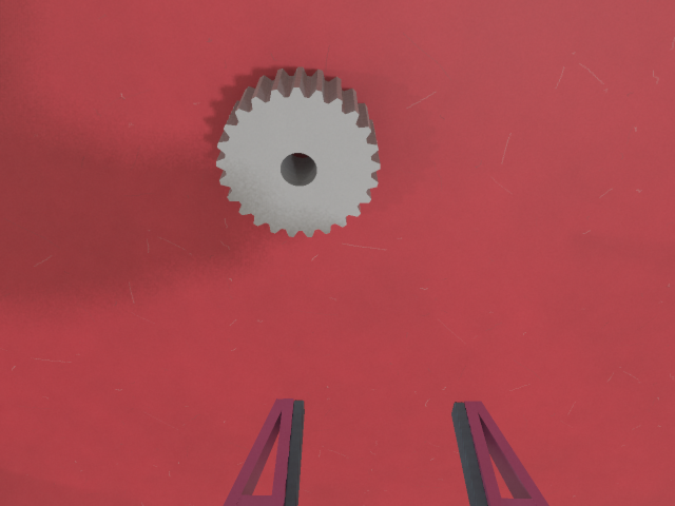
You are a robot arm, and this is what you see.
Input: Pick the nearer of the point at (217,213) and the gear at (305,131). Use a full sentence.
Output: Weighing the point at (217,213) against the gear at (305,131) for camera distance, the nearer is the gear at (305,131).
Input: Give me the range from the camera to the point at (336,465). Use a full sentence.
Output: The z-distance from the camera to the point at (336,465) is 30.4 centimeters.
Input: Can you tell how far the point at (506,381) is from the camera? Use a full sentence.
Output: The depth of the point at (506,381) is 25.9 centimeters.
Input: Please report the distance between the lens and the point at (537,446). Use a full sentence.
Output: The point at (537,446) lies at roughly 29.5 centimeters from the camera.
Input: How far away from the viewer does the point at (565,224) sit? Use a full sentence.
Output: The distance from the camera to the point at (565,224) is 20.1 centimeters.
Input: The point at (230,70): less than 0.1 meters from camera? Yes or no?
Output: No.
